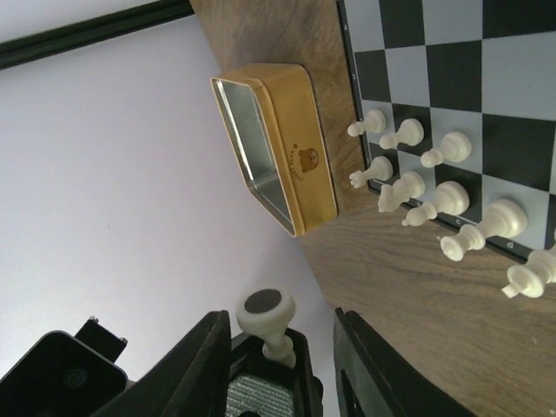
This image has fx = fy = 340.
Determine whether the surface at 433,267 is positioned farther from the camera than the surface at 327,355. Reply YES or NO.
NO.

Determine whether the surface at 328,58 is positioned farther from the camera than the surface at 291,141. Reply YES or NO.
NO.

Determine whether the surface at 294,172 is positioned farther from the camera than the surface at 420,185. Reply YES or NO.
YES.

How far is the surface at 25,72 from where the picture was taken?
Estimated at 60.6 cm.

